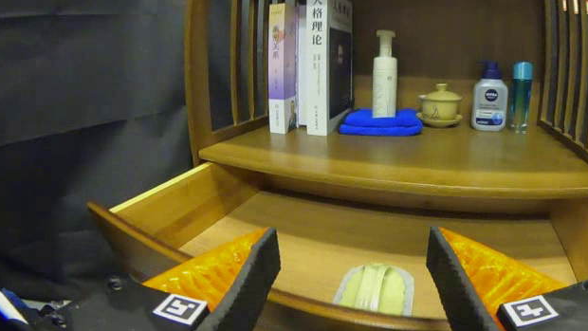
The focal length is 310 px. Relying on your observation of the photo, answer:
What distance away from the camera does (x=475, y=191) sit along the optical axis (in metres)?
0.27

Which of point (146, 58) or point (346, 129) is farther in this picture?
point (146, 58)

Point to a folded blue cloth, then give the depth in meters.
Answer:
[381, 124], 0.478 meters

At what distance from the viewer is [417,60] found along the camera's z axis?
21.62 inches

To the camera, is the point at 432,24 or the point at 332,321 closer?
the point at 332,321

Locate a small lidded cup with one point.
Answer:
(439, 105)

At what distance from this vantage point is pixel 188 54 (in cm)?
37.8

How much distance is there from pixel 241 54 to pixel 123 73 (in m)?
0.54

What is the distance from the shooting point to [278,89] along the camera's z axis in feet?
1.60

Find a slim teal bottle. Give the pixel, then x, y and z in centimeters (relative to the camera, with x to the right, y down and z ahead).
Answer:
(523, 94), at (38.3, -12.5, 40.8)

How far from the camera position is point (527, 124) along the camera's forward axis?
0.47 metres

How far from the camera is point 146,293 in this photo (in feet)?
0.29

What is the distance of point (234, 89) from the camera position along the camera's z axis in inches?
19.10

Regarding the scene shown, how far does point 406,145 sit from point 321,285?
9.89 inches

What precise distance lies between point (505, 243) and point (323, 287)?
9.24 inches

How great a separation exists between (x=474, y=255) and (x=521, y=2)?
0.61 metres

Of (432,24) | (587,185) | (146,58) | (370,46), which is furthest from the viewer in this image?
(146,58)

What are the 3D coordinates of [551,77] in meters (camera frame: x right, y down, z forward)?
(0.463, -0.166, 0.399)

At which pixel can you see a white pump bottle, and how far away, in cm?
(383, 75), 49.9 cm

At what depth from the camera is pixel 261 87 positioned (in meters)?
0.55

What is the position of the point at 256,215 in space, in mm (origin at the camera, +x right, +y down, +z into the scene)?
(-59, 88, 466)

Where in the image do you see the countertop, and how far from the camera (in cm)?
[412, 158], 37.0 cm
